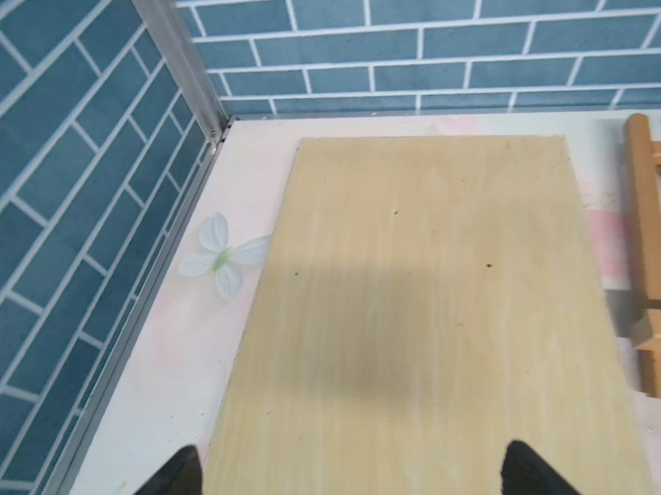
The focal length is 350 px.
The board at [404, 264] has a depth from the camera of 0.332 metres.
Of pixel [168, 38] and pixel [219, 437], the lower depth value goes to pixel [219, 437].
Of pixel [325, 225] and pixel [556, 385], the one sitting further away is pixel [325, 225].
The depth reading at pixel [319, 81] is 0.499 metres.
